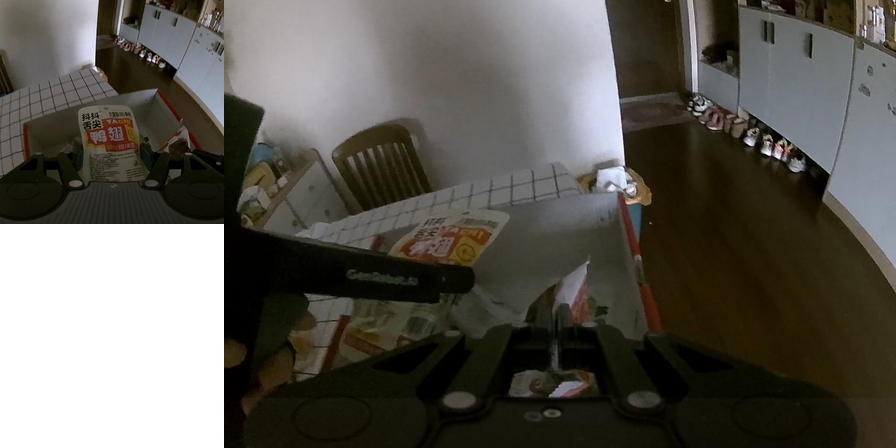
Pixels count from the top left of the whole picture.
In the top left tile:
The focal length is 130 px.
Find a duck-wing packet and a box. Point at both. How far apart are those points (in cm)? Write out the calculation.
Duck-wing packet: at (110, 141), depth ≈ 14.4 cm
Box: at (151, 100), depth ≈ 28.6 cm
Offset across the image ≈ 11.1 cm
Depth offset = 28.6 - 14.4 = 14.2 cm
Total distance = sqrt(offset across the image^2 + depth offset^2) = sqrt(11.1^2 + 14.2^2) = 18.0 cm
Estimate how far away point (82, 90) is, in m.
0.385
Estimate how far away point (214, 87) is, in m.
1.202
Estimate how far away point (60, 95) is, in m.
0.361
